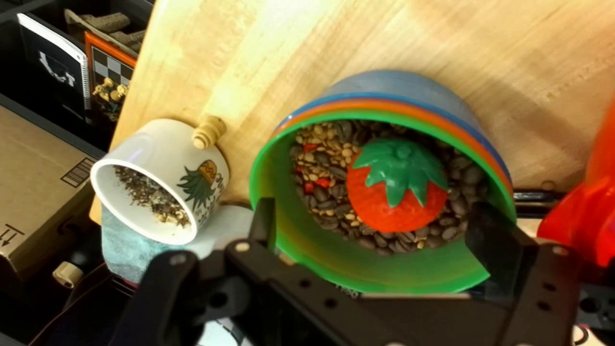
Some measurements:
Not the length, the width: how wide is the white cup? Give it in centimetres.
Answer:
7.5 cm
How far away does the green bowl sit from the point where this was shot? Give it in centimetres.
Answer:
18.8 cm
